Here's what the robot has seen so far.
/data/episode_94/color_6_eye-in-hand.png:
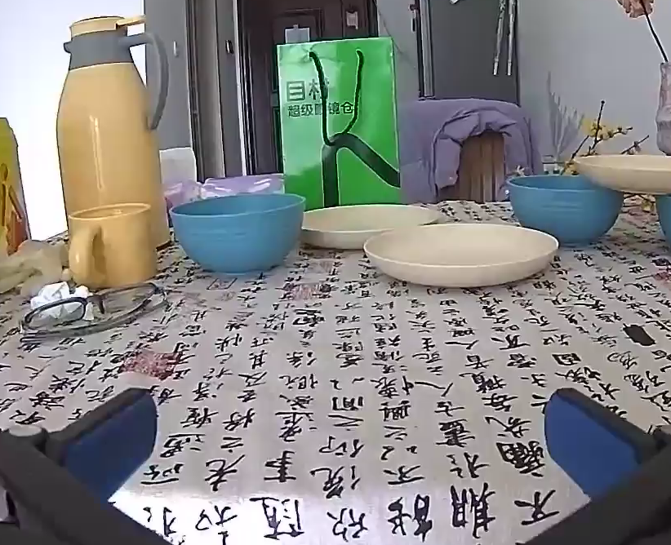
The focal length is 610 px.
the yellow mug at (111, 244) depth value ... 24 inches
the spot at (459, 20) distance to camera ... 125 inches
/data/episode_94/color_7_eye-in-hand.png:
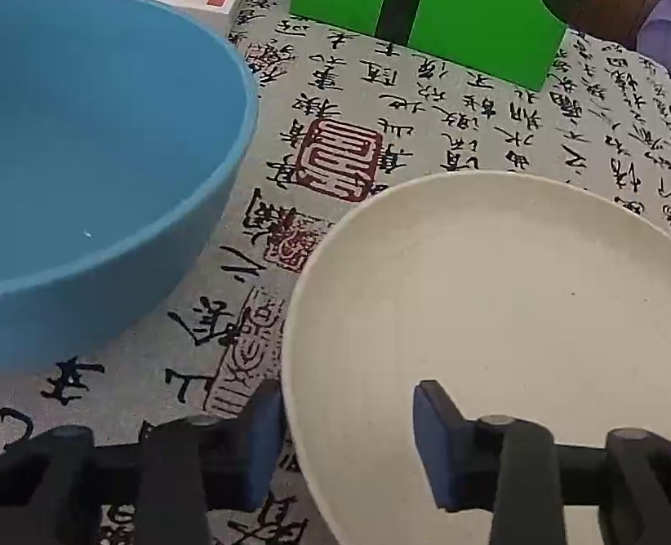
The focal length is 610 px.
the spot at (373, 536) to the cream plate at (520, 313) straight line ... 4 inches
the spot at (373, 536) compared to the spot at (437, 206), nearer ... the spot at (373, 536)
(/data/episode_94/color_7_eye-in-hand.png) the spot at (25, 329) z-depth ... 5 inches
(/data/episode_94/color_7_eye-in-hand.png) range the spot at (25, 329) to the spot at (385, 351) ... 4 inches
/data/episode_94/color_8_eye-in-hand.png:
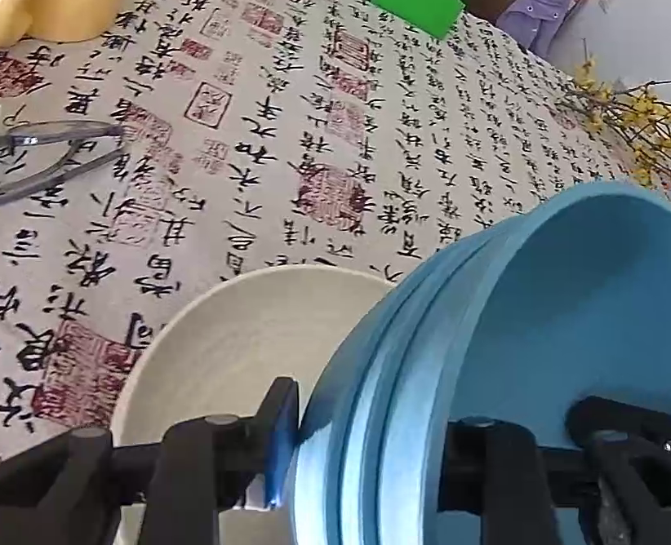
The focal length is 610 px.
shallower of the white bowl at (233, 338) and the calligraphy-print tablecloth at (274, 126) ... the white bowl
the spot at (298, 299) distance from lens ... 10 inches
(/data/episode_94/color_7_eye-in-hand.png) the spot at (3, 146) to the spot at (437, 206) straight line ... 7 inches
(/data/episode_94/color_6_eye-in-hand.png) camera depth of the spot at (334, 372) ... 15 inches
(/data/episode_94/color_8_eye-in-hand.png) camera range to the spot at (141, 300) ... 10 inches
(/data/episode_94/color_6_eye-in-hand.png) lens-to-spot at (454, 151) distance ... 59 inches
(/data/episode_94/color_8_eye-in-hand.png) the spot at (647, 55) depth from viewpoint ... 62 inches
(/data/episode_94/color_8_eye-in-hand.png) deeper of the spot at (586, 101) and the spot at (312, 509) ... the spot at (586, 101)
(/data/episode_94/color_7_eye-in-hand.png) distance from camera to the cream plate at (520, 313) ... 9 inches
